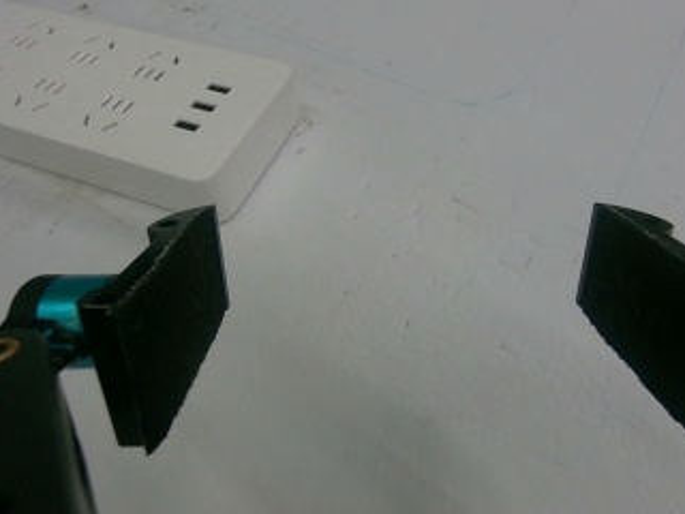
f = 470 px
Q: Is distance camera to point 268,50 smaller than 0.2 m? True or false?
A: False
Q: Of point 401,373 and point 606,219, which is a longer way from the camera? Tell me briefly.
A: Between point 401,373 and point 606,219, the one lying at greater depth is point 401,373.
Q: How far back from the lens is point 662,491? Tell me briefly.
A: The range from the camera to point 662,491 is 0.146 m.
Q: Between point 628,249 and point 208,412, which is further from where the shot was taken? Tell me briefly.
A: From the camera's viewpoint, the farther of point 208,412 and point 628,249 is point 208,412.
Q: Tell me how far into the scene point 65,82 sits, measured from the camera. Tell me briefly.
A: Relative to the camera, point 65,82 sits at a depth of 0.240 m.
Q: Measure the straight-line distance from point 401,373 to point 65,82. Tell me briefly.
A: The straight-line distance between point 401,373 and point 65,82 is 0.218 m.
Q: How much distance lies between point 662,491 and point 208,412, point to point? Tell me briefly.
A: Between point 662,491 and point 208,412, the distance is 0.157 m.
